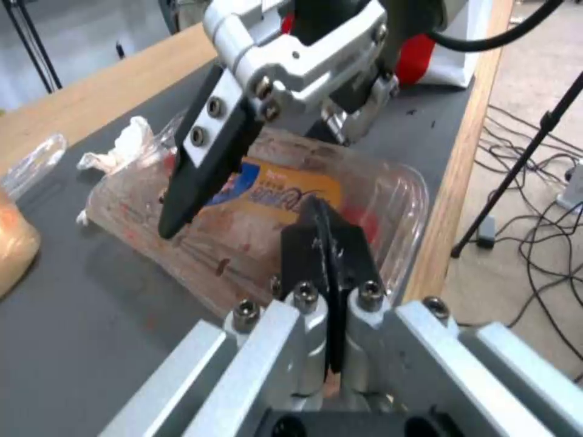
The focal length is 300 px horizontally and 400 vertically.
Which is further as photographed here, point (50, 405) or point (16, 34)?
point (16, 34)

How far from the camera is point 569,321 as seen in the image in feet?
3.00

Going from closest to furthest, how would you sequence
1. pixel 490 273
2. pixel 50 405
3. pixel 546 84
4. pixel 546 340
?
pixel 50 405 → pixel 546 340 → pixel 490 273 → pixel 546 84

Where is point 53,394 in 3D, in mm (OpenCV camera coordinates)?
(-125, 70, 153)

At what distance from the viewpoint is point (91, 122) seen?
0.40 metres

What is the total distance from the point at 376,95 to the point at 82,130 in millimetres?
400

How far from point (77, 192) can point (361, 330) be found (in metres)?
0.30

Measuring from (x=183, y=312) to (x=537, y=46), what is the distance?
3108 mm

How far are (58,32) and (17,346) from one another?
9.330 feet

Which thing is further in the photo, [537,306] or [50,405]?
[537,306]

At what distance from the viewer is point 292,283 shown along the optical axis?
0.337 feet

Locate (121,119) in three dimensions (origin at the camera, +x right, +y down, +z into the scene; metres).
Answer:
(-0.228, -0.101, 0.397)

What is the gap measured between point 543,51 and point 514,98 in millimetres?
738

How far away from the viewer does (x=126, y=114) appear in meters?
0.40

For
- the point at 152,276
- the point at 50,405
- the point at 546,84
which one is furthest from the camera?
the point at 546,84

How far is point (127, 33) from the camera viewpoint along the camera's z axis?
2.66 m

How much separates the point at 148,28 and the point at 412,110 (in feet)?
10.49

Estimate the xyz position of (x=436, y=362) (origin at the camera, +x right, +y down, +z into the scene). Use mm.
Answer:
(33, 25, 67)

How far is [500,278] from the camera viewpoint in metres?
1.05

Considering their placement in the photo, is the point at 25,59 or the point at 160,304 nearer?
the point at 160,304

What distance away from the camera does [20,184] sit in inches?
10.41

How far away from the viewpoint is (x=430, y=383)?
2.72 inches

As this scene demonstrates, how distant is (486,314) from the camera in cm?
96.9
